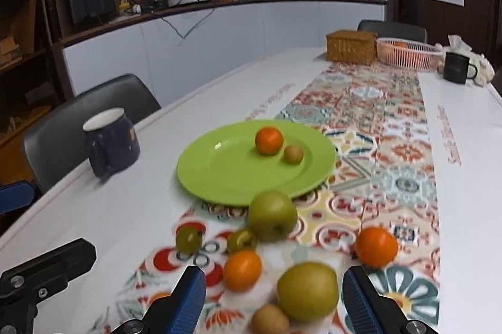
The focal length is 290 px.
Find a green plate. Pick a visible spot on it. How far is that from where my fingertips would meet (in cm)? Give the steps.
Where the fingertips would meet: at (276, 273), depth ≈ 12.9 cm
Green plate: at (222, 168), depth ≈ 39.3 cm
Forward = object depth − fingertip depth = 39.3 − 12.9 = 26.4 cm
Right of the fingertips ≈ -7.3 cm
Down from the fingertips ≈ -7.1 cm
Straight-line distance = √(forward² + right² + down²) = √(26.4² + (-7.3)² + (-7.1)²) = 28.3 cm
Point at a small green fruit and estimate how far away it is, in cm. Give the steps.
Position in the image: (242, 240)
Edge pixels: (227, 243), (256, 237)
Size in the image = √((256 − 227)² + (243 − 237)²) = 30 px
Real size ≈ 2.7 cm
Distance from the camera = focal length × real size / size in the image = 290 × 2.7 / 30 = 26.1 cm
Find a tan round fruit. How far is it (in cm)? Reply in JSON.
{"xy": [268, 320], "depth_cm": 19.8}
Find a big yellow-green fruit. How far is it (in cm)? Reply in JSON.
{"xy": [307, 288], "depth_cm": 19.8}
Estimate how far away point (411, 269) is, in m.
0.247
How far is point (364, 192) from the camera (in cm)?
34.2
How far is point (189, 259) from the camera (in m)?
0.275
